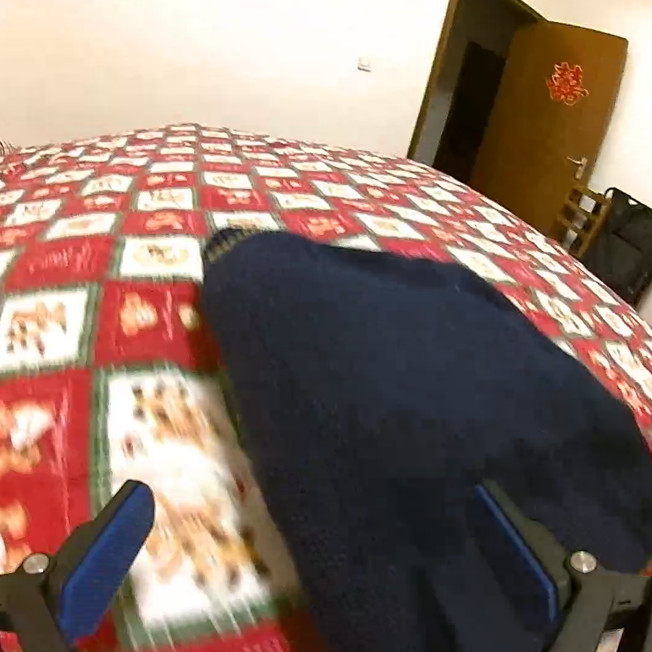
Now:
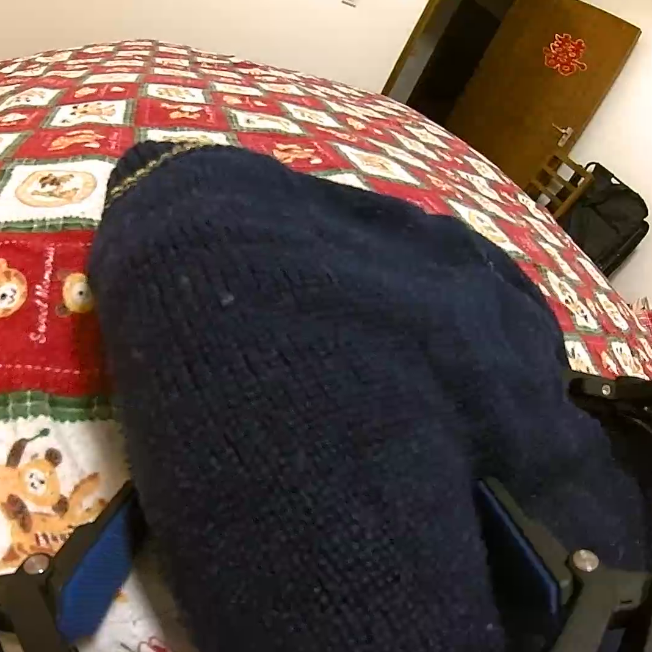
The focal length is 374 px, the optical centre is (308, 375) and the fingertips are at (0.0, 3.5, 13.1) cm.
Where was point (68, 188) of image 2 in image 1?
[170, 256]
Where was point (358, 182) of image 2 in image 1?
[372, 245]
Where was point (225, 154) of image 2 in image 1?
[275, 235]
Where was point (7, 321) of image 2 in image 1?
[147, 330]
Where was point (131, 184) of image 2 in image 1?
[217, 258]
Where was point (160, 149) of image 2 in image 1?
[231, 234]
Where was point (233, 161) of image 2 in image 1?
[281, 240]
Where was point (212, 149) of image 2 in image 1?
[266, 234]
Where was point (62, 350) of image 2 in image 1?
[185, 346]
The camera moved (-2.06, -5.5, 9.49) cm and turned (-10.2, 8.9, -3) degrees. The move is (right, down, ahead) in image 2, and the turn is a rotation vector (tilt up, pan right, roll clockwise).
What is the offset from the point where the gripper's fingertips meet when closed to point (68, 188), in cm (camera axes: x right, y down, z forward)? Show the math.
Same point in image 1: (170, 256)
Lens distortion: too large to triangulate
Estimated depth: about 16.5 cm
Right of the camera: about -14.0 cm
Down from the camera: about -11.0 cm
Offset = (right, down, depth) - fingertips = (-14.0, -11.0, 16.5) - (0.0, 3.5, 13.1) = (-14.0, -14.5, 3.4) cm
Would the fingertips close on that exact spot? no
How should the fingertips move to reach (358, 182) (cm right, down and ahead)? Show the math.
Same point in image 1: (372, 245)
Lens distortion: large, but it has little effect on this depth
Corrected for the turn = (372, 245) rotated by (10.2, -8.9, 3) degrees = (325, 170)
Shift in x = 325 - 358 = -33 px
Pixels from centre = 325 - 308 = 17 px
Depth = (focal length * move right - pixels from centre * move ahead) / shift = (374 * (-2.06) - 17 * 9.49) / (-33) = (-770.44 - 161.33) / (-33) = -931.77 / (-33) = 28.2 cm
Right of the camera: about 4.2 cm
Down from the camera: about -16.2 cm
Offset = (right, down, depth) - fingertips = (4.2, -16.2, 28.2) - (0.0, 3.5, 13.1) = (4.2, -19.7, 15.1) cm
Would the fingertips close on that exact spot? no
